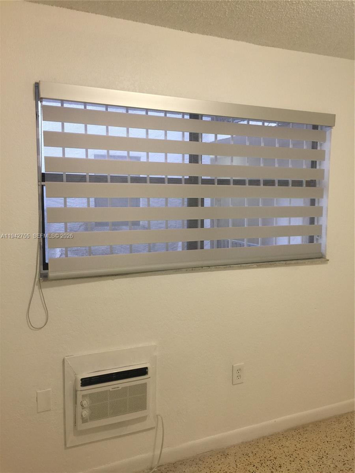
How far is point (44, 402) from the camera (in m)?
2.011
